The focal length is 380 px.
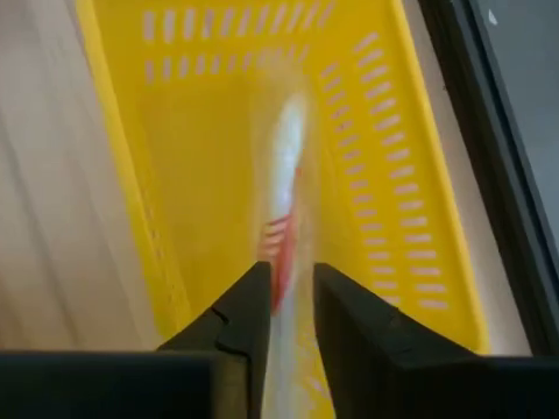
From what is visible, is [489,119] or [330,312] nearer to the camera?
[330,312]

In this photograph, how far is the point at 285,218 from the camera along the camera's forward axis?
144mm

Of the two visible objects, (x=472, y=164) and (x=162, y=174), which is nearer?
(x=162, y=174)

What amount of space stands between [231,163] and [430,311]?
10.5cm

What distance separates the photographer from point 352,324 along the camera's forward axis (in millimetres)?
71

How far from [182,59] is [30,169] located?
74 mm

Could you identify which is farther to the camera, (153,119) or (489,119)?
(489,119)

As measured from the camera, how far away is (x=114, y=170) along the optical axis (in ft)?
0.511

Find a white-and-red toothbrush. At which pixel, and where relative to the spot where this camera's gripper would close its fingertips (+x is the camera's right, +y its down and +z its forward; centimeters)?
[283, 210], offset (-0.4, -1.9, 3.8)

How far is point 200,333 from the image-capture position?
6.4 cm

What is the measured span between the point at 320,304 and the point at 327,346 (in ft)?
0.033

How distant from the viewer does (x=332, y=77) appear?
6.87 inches

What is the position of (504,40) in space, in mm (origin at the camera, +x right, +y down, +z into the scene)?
(194, -146, 334)

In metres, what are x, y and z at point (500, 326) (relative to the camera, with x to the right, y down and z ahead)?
(0.126, 0.067, 0.220)

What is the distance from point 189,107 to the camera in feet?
0.538

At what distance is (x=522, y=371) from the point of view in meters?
0.035

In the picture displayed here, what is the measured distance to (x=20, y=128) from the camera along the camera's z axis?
5.71 inches

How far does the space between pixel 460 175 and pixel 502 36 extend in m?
0.191
